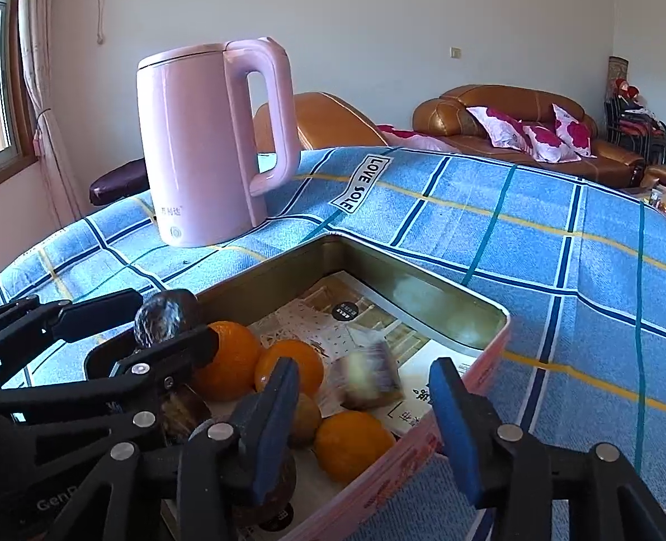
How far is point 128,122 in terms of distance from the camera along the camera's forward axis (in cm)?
173.3

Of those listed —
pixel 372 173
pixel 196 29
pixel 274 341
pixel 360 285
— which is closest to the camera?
pixel 274 341

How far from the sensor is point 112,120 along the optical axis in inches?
66.11

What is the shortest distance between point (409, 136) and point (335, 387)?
1405 millimetres

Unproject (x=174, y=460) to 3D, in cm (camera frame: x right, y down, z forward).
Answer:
(-3.9, 4.5, 6.7)

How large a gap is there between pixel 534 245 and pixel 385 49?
2323 mm

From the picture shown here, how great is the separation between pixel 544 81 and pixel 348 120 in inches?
105.20

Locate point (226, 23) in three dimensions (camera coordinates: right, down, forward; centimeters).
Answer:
(-69.5, -151.8, 164.7)

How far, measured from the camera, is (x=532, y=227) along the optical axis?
28.4 cm

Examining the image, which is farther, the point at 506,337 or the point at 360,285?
the point at 360,285

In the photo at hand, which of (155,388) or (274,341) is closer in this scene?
(155,388)

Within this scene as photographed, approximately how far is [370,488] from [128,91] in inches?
91.64

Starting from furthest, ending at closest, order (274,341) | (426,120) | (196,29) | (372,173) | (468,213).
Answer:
(426,120)
(196,29)
(372,173)
(468,213)
(274,341)

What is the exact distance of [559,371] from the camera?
0.564 ft

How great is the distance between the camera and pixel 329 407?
176mm

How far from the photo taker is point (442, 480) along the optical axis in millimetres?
134

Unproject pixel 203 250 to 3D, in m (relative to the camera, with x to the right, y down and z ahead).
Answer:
(-0.138, -0.021, 0.347)

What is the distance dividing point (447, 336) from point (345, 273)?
95 millimetres

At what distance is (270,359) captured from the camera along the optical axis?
0.174 metres

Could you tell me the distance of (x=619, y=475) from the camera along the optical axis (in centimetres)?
4.5

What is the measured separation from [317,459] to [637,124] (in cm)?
396.4

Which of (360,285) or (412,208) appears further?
(412,208)

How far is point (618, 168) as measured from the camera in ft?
6.497
